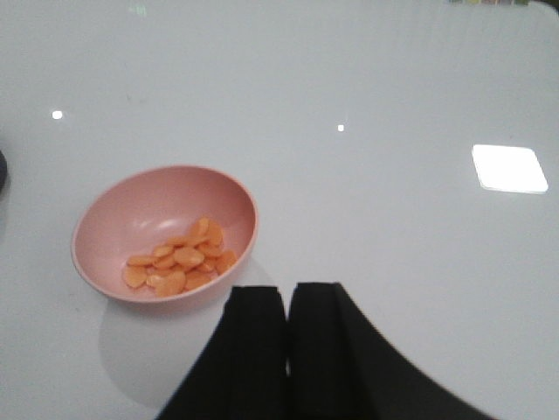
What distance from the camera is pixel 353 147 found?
0.475 metres

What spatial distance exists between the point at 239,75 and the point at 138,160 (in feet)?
0.660

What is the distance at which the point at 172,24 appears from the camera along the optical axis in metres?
0.696

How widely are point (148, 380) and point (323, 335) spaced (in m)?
0.247

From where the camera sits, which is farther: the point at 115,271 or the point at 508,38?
the point at 508,38

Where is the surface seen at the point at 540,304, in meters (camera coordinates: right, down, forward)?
(0.206, 0.081, 0.340)

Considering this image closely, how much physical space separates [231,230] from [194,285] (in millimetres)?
59

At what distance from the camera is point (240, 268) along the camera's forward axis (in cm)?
31.7

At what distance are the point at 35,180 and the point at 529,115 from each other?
0.556m

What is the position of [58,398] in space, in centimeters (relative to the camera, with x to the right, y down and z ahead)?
(-14.8, 13.4, 29.3)

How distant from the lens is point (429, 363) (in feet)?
1.010

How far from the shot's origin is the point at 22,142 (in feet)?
1.596

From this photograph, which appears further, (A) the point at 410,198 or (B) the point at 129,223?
(A) the point at 410,198

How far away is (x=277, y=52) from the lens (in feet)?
2.057

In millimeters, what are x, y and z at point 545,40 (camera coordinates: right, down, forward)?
(398, -235, 641)

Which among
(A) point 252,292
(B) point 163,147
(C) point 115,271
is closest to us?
(A) point 252,292

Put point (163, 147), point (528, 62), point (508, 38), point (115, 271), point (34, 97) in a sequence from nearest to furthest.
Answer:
1. point (115, 271)
2. point (163, 147)
3. point (34, 97)
4. point (528, 62)
5. point (508, 38)

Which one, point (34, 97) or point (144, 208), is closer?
point (144, 208)

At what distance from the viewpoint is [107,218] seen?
0.355 meters

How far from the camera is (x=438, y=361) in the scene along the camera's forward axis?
12.15 inches

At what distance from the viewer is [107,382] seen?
30.0cm

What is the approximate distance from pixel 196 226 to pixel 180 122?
183 mm

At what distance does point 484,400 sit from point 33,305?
0.338 m
